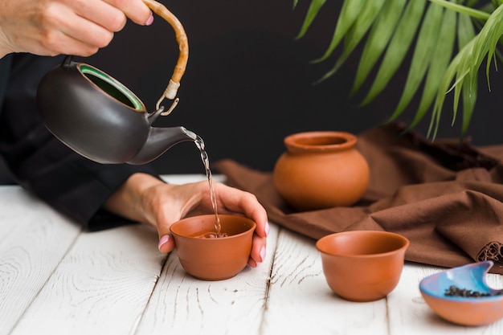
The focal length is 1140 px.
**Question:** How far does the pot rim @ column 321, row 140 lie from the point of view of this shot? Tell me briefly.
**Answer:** The distance between the lens and the pot rim @ column 321, row 140 is 1.23 m.

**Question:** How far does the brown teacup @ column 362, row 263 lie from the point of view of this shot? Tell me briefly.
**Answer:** The distance between the lens and the brown teacup @ column 362, row 263 is 0.90 m.

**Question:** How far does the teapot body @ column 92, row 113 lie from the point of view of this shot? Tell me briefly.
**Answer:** The distance between the lens and the teapot body @ column 92, row 113 is 0.90 m.

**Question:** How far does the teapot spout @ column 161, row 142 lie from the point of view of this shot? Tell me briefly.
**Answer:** The distance between the lens and the teapot spout @ column 161, row 142 is 0.95 m.

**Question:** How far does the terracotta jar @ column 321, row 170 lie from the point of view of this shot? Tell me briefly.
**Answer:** The distance between the lens and the terracotta jar @ column 321, row 170 is 1.16 m.

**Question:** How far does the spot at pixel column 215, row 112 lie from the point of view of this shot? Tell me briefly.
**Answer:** The distance between the lens and the spot at pixel column 215, row 112 is 1.43 m.

